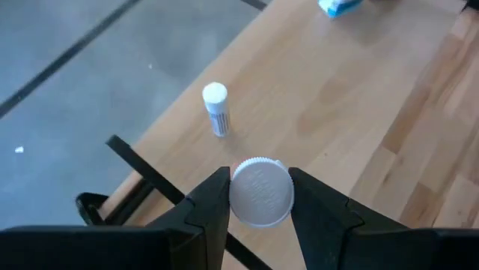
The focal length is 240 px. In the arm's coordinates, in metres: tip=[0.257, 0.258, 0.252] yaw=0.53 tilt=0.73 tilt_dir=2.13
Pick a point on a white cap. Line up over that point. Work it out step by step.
White cap: pixel (262, 188)
Going straight down, the gripper lands at: (263, 179)
Gap right in the picture ~ -0.002 m
Gap up in the picture ~ -0.007 m
Picture right, in the arm's axes = (cos(yaw), sin(yaw)) = (cos(0.53), sin(0.53)) = (0.863, 0.506)
Picture up, in the arm's axes = (-sin(yaw), cos(yaw)) = (-0.506, 0.863)
Move = gap right * picture right + gap up * picture up = -0.002 * (0.863, 0.506) + (-0.007) * (-0.506, 0.863) = (0.002, -0.007) m
Target = tip + move = (0.257, 0.258) + (0.002, -0.007) = (0.259, 0.251) m
Length of the move = sqrt(0.002**2 + (-0.007)**2) = 0.007 m
Lined up already (within 0.02 m)? 0.007 < 0.02, so yes
